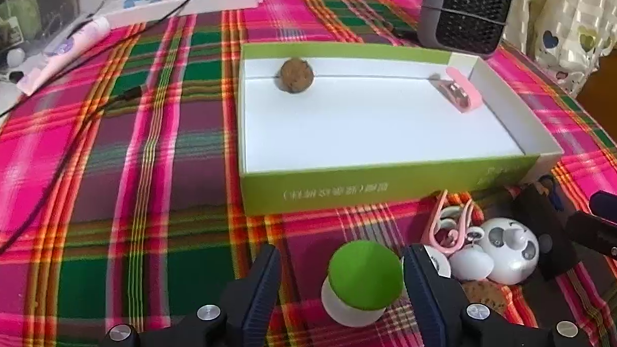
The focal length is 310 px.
Q: If you slide a card upward over the picture from the bottom, which of the brown ball or the green-capped white knob disappears later?
A: the brown ball
Q: With a close-up lens at one fixed working distance, which of the green-walled box at x=392, y=182 or the brown ball would take more scanning to image completely?
A: the green-walled box
Q: A tally swapped the sizes of the two items. Which item, the green-walled box at x=392, y=182 or the brown ball, did it record as the large one?
A: the brown ball
